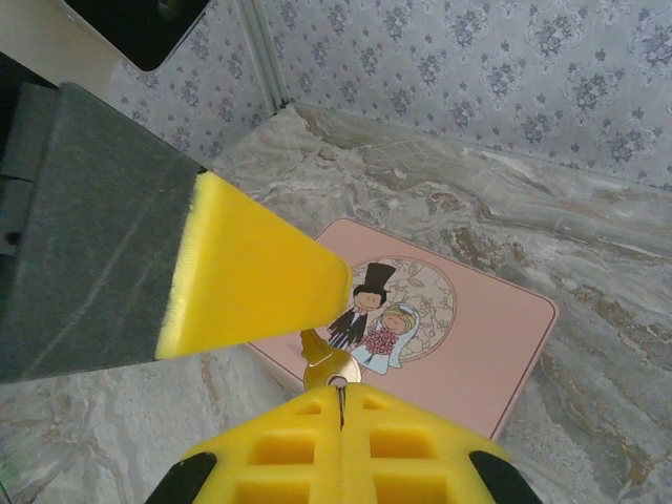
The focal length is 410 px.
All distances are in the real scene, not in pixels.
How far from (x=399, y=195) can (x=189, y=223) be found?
21.50 inches

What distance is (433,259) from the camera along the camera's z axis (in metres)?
0.40

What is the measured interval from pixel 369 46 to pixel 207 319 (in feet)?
2.34

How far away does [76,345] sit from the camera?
2.61 inches

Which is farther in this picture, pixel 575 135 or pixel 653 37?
pixel 575 135

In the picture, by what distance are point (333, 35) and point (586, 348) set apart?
627mm

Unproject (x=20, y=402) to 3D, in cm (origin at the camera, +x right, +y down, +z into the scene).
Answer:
(-37.1, 17.6, 47.5)

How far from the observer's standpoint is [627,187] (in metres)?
0.53

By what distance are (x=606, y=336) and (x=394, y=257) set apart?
22.4 cm

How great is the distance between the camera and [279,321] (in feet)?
0.28

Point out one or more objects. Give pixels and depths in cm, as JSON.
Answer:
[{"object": "key", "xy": [331, 363], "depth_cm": 10.3}, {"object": "pink box", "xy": [452, 336], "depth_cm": 33.9}]

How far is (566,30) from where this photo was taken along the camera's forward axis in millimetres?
494

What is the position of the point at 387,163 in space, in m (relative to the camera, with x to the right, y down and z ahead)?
(0.081, -0.144, 0.661)

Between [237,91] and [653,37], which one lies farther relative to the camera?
[237,91]

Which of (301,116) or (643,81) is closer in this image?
(643,81)

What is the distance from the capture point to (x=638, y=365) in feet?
1.24

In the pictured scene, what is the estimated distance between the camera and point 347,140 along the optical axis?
729mm

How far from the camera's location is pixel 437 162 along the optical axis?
0.64 metres
